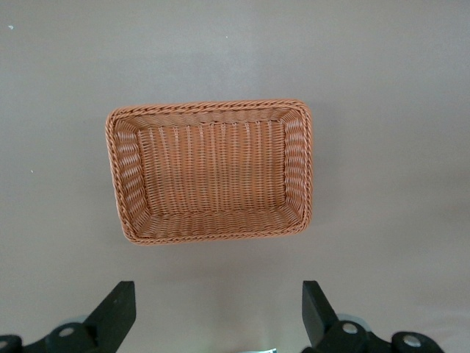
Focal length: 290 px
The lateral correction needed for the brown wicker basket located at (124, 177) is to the left.
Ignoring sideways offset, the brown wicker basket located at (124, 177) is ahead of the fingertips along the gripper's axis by 33.4 cm.
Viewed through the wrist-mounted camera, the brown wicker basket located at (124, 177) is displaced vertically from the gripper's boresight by 3.7 cm up.
